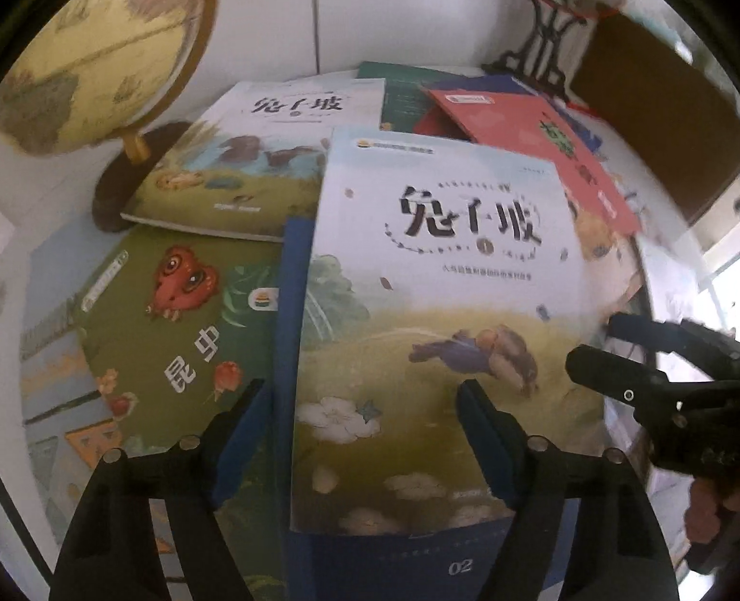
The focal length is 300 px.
Depth of point [406, 452] from the viewer? Give it in centimeters. Return JSON.
=> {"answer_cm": 10.9}
Depth of point [603, 186] from the viewer? Give it in centimeters. Return JSON.
=> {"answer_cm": 20.2}
Depth of point [308, 548] from the viewer? Give it in centimeters. Return JSON.
=> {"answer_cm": 9.1}
